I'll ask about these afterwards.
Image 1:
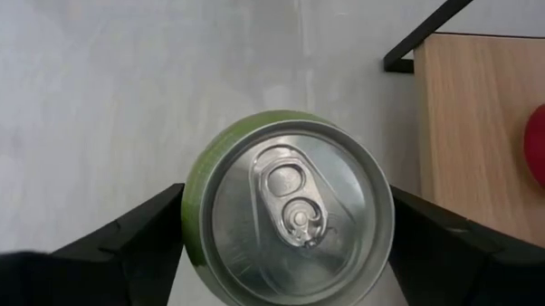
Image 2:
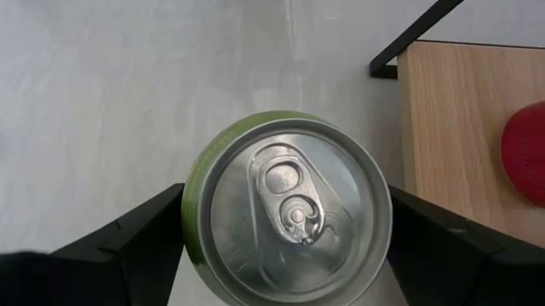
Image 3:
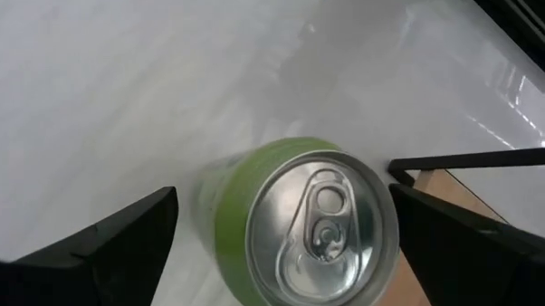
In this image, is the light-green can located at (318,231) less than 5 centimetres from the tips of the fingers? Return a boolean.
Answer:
true
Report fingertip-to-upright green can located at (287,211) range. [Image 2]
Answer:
2.5 centimetres
